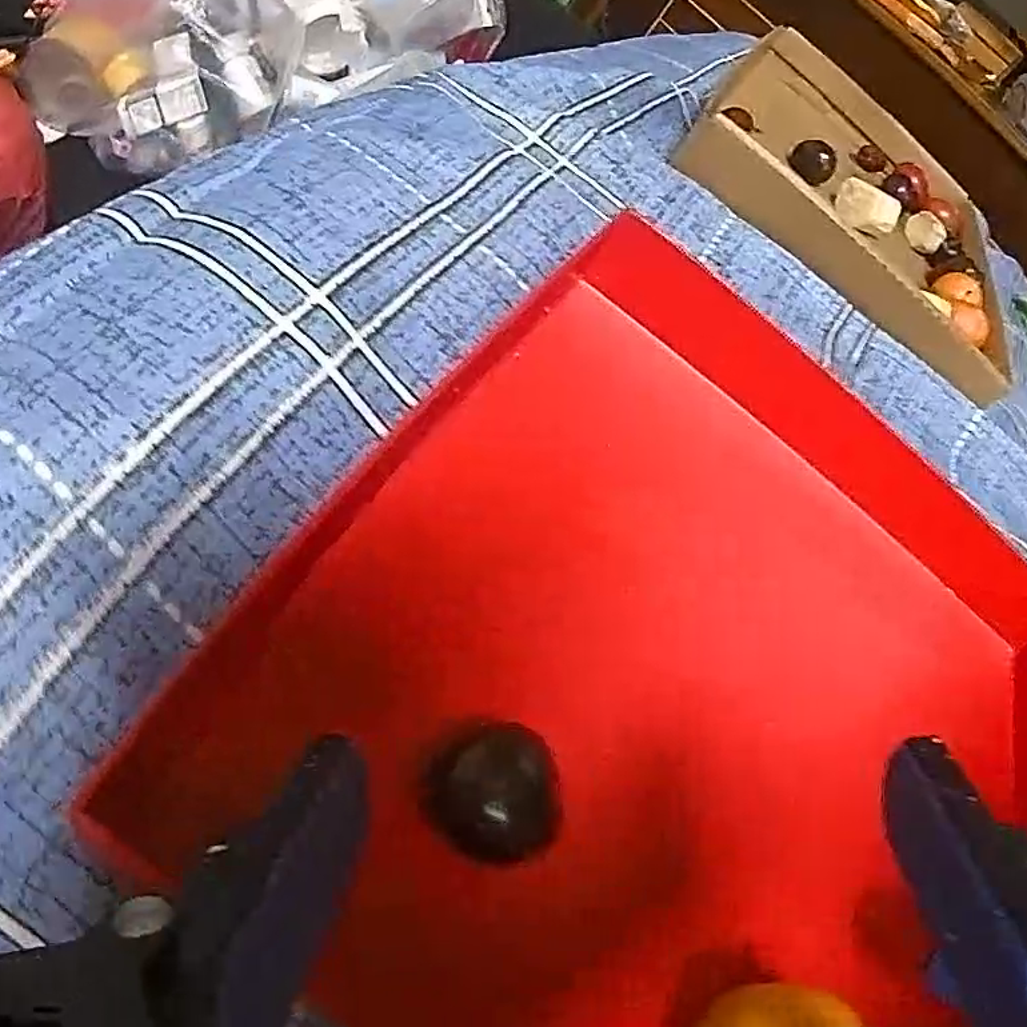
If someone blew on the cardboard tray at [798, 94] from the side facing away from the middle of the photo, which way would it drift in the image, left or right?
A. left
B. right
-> A.
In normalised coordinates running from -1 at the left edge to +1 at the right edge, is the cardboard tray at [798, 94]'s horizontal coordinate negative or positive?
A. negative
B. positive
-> B.
